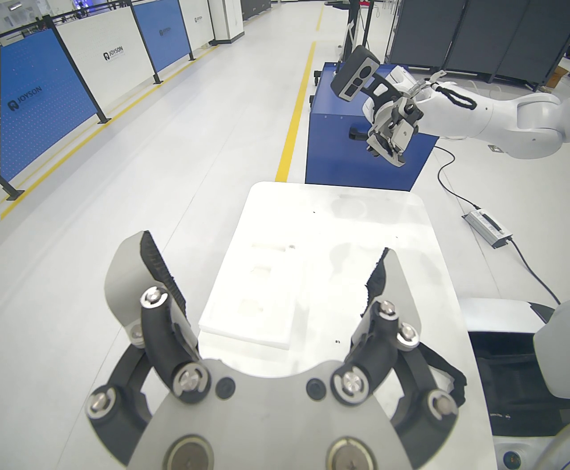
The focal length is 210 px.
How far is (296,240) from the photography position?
1.934ft

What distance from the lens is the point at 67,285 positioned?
1.283 meters

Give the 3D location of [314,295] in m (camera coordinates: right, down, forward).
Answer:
(0.103, 0.140, 0.526)

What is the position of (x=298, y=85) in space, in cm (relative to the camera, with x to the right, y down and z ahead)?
(36.9, -221.7, 299.7)

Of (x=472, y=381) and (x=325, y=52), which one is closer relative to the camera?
(x=472, y=381)

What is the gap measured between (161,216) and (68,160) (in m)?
1.709

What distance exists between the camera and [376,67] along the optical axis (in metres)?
0.292

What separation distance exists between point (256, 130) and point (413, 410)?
255.3cm

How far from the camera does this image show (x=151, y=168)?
197.2cm

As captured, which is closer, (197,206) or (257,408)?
(257,408)

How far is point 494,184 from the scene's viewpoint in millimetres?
1641

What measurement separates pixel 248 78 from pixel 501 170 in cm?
347.7

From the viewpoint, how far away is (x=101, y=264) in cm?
136.4

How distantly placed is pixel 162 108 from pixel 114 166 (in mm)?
1335

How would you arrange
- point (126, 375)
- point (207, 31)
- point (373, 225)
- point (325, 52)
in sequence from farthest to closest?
1. point (207, 31)
2. point (325, 52)
3. point (373, 225)
4. point (126, 375)

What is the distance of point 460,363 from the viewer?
0.413m

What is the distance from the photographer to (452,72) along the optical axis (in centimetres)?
305.2

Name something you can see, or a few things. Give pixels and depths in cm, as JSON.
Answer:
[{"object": "tray", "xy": [248, 311], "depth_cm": 47.7}]
